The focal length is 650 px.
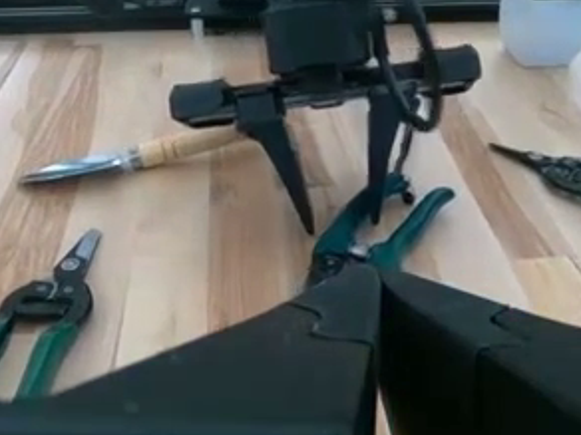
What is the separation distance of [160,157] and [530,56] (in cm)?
35.5

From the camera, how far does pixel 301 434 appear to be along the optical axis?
38 millimetres

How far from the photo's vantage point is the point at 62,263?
0.366 meters

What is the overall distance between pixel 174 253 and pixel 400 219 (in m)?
0.141

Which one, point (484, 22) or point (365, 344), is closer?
point (365, 344)

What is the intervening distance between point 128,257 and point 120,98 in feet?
0.664

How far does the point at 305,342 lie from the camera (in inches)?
2.52

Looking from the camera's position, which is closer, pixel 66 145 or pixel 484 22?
pixel 66 145

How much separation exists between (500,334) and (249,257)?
317 millimetres

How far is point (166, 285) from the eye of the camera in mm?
364

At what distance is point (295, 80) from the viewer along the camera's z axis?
377 millimetres

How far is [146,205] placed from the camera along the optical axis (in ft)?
1.378

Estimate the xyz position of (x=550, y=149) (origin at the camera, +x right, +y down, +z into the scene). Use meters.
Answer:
(0.194, -0.051, 0.473)

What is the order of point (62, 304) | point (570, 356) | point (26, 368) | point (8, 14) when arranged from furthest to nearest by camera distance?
point (8, 14)
point (62, 304)
point (26, 368)
point (570, 356)

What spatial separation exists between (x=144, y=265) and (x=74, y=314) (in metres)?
0.053

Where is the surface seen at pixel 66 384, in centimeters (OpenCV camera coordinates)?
(-10.5, 7.8, 31.1)

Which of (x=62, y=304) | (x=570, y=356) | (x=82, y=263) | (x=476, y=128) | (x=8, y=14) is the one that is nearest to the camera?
(x=570, y=356)

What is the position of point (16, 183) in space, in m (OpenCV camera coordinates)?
(-0.183, -0.023, 0.440)

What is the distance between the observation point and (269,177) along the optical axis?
44.5cm

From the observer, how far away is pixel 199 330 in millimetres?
337

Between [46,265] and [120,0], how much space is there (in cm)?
35.9

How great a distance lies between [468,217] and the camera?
0.410 meters
